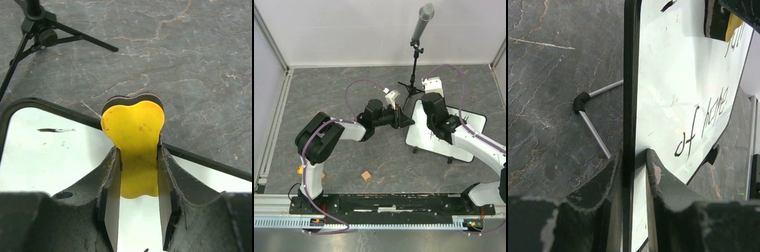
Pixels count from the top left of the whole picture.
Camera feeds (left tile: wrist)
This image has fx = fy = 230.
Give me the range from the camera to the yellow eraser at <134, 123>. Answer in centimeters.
approx. 13.3cm
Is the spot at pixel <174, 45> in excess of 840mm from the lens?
no
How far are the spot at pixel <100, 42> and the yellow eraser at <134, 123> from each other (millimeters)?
approx. 231mm
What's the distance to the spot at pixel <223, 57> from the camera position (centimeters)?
approx. 41.0cm
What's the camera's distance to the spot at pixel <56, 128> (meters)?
approx. 0.155m
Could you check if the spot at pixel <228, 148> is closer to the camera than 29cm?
no
